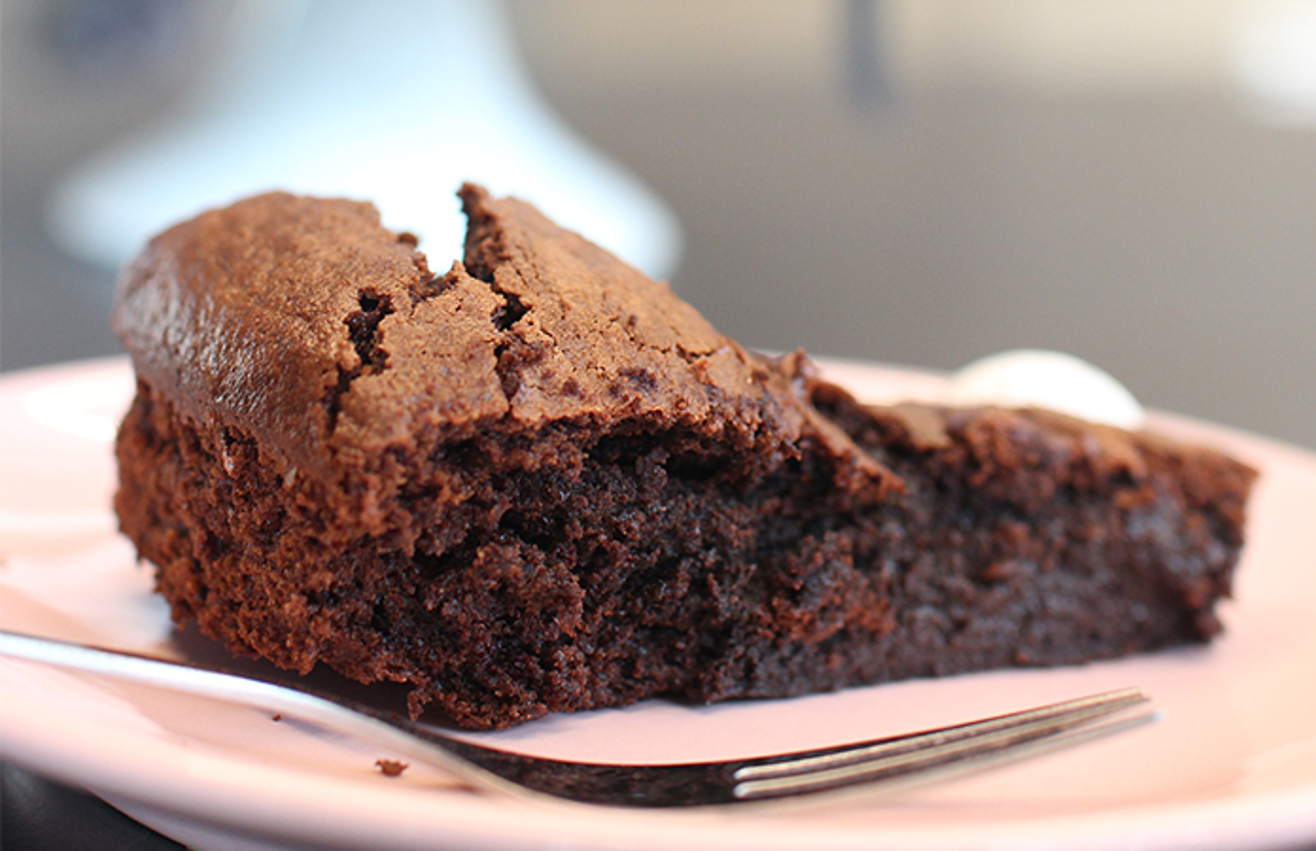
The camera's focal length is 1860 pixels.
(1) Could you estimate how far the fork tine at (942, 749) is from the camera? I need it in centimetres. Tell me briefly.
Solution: Estimated at 17.1 centimeters.
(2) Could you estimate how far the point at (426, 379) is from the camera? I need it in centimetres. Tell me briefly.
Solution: Estimated at 16.5 centimeters.
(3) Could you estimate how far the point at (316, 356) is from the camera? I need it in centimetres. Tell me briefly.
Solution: Estimated at 16.7 centimeters.
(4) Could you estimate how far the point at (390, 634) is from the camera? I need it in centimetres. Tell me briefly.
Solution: Estimated at 17.6 centimeters.
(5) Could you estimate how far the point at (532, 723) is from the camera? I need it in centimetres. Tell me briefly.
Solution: Estimated at 18.0 centimeters.
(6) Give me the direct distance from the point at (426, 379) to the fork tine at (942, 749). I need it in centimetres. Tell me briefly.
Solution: I get 5.8 centimeters.
